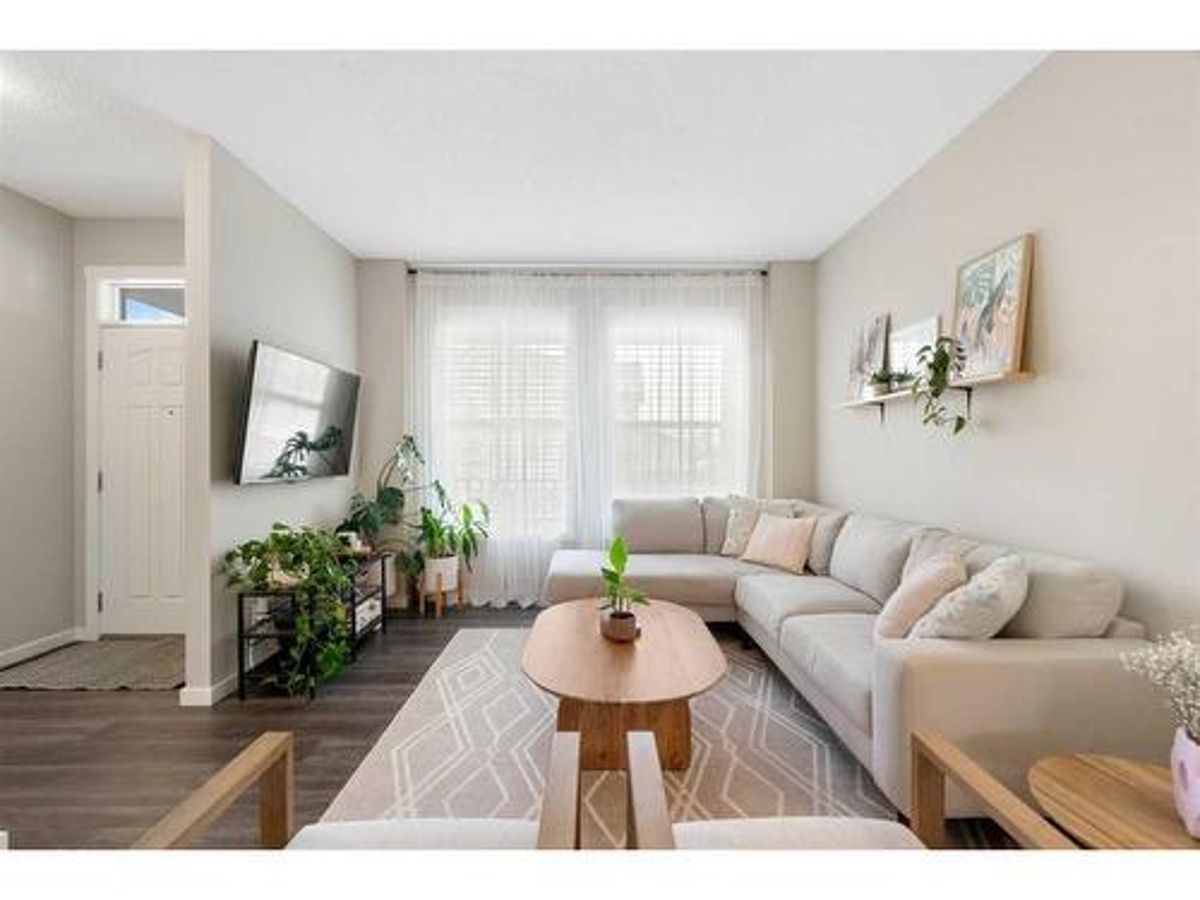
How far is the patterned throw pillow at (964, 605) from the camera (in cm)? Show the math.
Opposite edges: (911, 638), (1021, 556)
Actual size ≈ 42.8 cm
Apparent size = √((1021 - 911)² + (638 - 556)²) = 137 px
Focal length ≈ 570 px
Depth = focal length × actual size / apparent size = 570 × 42.8 / 137 = 178.1 cm
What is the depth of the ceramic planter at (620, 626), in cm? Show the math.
Opposite edges: (600, 627), (640, 627)
Actual size ≈ 16.1 cm
Apparent size = 640 - 600 = 40 px
Depth = focal length × actual size / apparent size = 570 × 16.1 / 40 = 229.4 cm
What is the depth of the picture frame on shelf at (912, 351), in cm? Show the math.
Opposite edges: (934, 315), (901, 388)
Actual size ≈ 42.2 cm
Apparent size = √((934 - 901)² + (388 - 315)²) = 80 px
Depth = focal length × actual size / apparent size = 570 × 42.2 / 80 = 300.7 cm
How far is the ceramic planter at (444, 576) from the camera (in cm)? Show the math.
Opposite edges: (422, 574), (459, 574)
Actual size ≈ 26.6 cm
Apparent size = 459 - 422 = 37 px
Depth = focal length × actual size / apparent size = 570 × 26.6 / 37 = 409.8 cm
